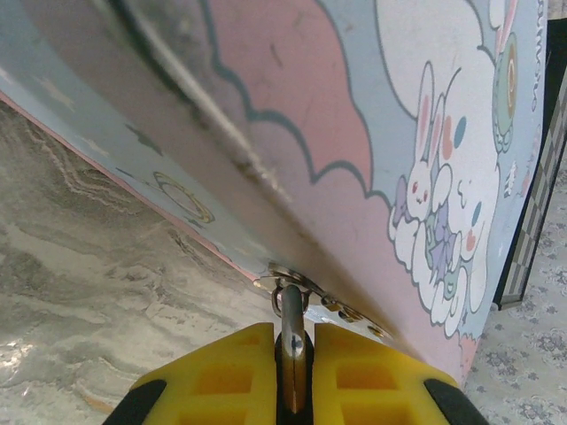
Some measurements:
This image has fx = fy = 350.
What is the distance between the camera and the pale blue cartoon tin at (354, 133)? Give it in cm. 5.8 centimetres
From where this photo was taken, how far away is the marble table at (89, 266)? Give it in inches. 3.9 inches
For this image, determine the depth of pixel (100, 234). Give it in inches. 3.9 inches
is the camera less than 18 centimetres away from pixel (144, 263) yes
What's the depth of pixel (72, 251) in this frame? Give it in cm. 9.5 centimetres
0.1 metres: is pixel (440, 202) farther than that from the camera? no
